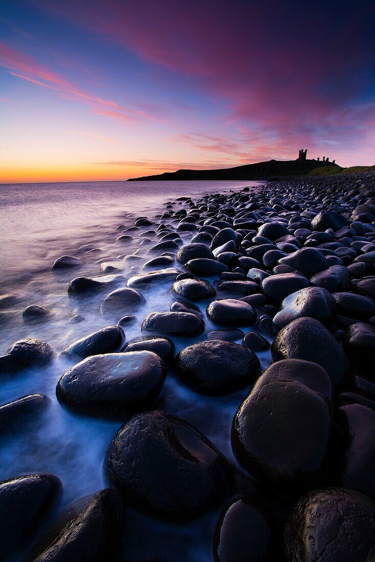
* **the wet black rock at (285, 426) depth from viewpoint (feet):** 4
